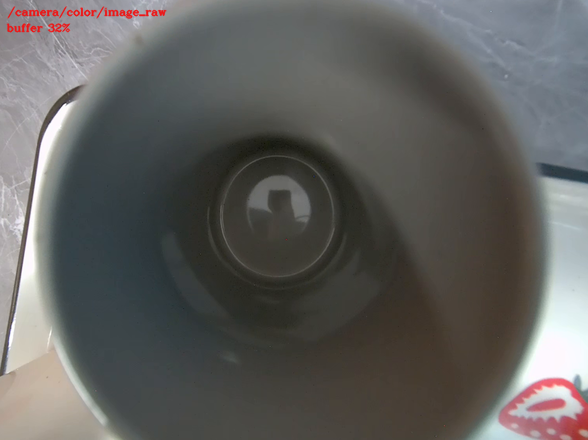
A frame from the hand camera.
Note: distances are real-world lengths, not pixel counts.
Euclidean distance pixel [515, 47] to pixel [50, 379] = 0.309m
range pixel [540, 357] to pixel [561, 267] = 0.044m
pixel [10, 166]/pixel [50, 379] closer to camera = pixel [50, 379]
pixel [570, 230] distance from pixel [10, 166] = 0.357m
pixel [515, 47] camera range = 0.153m
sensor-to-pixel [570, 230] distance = 0.148m
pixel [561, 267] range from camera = 0.150m
